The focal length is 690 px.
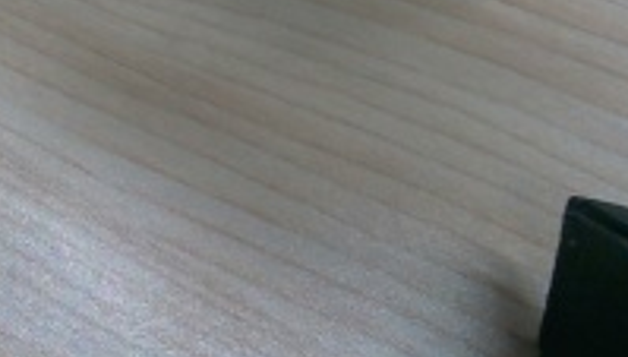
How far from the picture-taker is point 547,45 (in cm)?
13.3

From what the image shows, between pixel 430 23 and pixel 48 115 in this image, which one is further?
pixel 430 23

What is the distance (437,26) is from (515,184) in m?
0.033

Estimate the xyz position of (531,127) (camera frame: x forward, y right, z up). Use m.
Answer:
(0.123, 0.035, 0.008)

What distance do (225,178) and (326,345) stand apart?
0.099 ft

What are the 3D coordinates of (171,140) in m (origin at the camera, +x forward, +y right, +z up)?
(0.111, -0.023, 0.006)

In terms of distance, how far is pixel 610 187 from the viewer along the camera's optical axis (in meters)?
0.120

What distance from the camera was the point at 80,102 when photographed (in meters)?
0.111

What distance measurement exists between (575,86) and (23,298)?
0.099 meters

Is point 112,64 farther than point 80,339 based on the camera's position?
Yes

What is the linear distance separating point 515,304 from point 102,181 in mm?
65

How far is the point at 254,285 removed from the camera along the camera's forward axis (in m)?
0.102

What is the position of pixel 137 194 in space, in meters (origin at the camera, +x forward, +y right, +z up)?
(0.105, -0.028, -0.002)

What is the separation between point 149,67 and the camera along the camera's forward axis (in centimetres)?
11.7

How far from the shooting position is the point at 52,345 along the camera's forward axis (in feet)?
0.300

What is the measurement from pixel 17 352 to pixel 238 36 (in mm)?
66

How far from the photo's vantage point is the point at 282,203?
0.357 ft

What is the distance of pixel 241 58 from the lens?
12.1 centimetres

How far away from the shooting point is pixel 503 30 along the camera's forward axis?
0.437 ft

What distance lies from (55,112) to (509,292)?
76 mm

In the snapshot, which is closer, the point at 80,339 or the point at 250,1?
the point at 80,339
